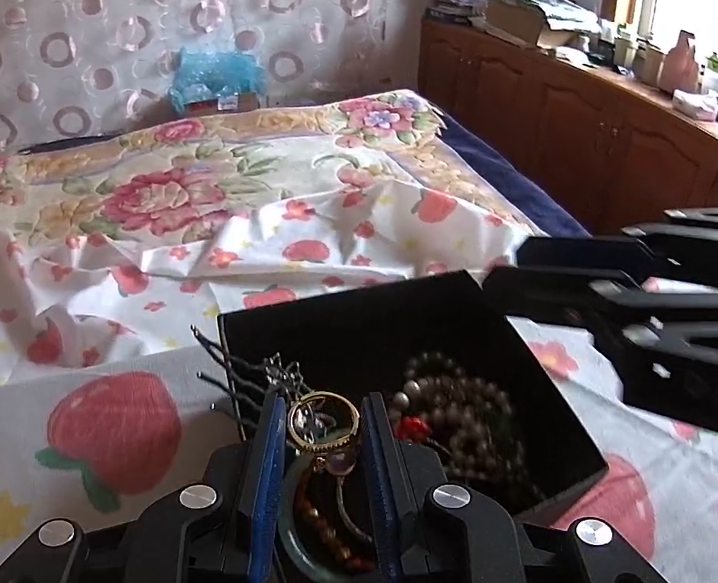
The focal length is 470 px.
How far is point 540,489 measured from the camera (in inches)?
7.48

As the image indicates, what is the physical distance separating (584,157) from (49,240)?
1556mm

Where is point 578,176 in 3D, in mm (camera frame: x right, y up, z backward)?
(763, 392, -1462)

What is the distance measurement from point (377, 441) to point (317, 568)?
108mm

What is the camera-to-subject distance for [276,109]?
1.256 meters

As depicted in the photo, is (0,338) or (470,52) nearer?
(0,338)

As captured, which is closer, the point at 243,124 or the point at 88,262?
the point at 88,262

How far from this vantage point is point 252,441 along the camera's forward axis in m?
0.097

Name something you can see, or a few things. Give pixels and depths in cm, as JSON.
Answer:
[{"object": "bed", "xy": [477, 184], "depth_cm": 105.5}, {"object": "open black square box", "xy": [553, 458], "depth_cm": 18.4}]

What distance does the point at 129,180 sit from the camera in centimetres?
98.7

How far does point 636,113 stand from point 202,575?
1.523m

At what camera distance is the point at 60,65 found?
1.427m

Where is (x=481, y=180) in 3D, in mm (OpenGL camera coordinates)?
(294, 262, -1070)

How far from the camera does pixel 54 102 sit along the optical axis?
4.945 feet

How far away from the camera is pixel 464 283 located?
0.235 meters

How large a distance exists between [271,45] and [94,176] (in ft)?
3.738

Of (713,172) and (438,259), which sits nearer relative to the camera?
(438,259)

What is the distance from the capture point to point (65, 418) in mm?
213
